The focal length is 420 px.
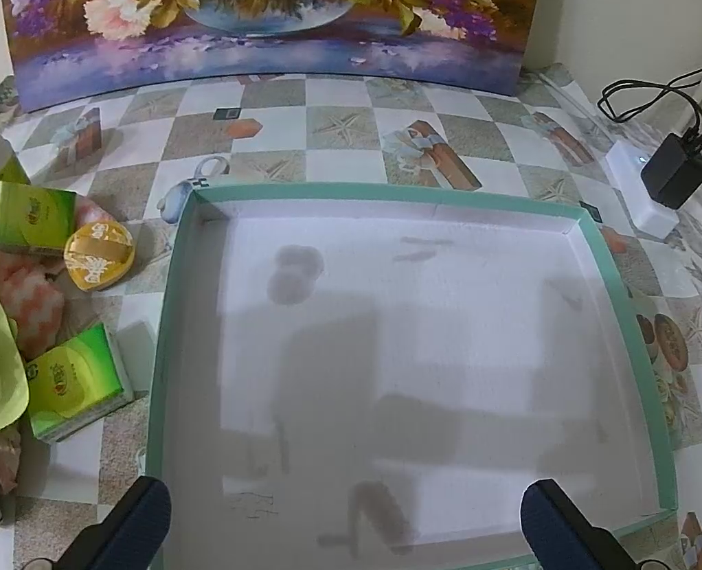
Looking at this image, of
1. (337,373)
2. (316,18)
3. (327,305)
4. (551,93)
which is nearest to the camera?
(337,373)

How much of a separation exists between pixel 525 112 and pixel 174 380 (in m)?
0.44

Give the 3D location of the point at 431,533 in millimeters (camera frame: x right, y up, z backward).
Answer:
(42, -124, -184)

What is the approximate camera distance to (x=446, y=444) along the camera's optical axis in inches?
8.31

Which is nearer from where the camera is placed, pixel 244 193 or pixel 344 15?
pixel 244 193

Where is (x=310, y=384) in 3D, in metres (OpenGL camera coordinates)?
(-0.022, -0.054, -0.223)

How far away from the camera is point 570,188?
352mm

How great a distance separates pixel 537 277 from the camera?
284 mm

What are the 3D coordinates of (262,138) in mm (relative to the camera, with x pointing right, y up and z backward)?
(-74, 127, -341)

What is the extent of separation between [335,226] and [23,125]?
41.3cm

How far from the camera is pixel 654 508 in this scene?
0.615 feet

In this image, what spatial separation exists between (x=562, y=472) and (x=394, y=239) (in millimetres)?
185

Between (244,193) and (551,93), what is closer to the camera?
(244,193)

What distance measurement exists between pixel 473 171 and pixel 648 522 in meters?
0.30

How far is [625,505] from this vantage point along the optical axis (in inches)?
7.73

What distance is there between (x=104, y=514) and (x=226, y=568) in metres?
0.07

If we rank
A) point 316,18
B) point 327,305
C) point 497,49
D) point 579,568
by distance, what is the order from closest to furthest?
point 579,568
point 327,305
point 316,18
point 497,49

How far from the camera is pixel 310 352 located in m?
0.23

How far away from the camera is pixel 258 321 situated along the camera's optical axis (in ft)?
0.79

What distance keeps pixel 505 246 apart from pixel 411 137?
13.3cm

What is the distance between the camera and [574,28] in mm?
449

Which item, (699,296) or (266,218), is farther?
(699,296)

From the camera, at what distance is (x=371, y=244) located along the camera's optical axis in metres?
0.28
